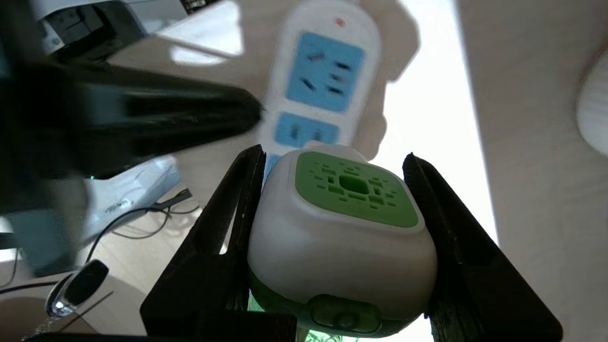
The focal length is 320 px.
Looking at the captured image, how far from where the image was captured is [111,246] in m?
1.160

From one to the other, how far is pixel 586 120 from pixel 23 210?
29.5 cm

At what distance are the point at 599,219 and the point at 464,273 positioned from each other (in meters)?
0.242

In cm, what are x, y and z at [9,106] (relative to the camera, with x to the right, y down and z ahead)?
(-9.9, -2.2, 10.7)

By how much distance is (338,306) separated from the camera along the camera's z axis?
0.072 meters

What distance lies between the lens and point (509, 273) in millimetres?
71

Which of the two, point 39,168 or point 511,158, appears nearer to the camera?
point 39,168

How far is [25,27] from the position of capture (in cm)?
11.5

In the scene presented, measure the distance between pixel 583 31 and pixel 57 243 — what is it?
0.946 ft

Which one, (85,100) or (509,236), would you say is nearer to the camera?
(85,100)

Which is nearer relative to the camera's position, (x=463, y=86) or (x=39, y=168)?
(x=39, y=168)

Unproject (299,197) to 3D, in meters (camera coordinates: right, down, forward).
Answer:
(-0.001, 0.007, 0.079)

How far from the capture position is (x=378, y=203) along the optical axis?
87 millimetres

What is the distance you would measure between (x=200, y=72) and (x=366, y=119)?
0.103 m

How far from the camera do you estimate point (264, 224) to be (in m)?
0.078

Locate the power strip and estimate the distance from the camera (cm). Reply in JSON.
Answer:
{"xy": [321, 73], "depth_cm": 18.7}

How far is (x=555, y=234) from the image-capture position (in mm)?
231

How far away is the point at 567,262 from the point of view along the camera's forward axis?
0.793 feet
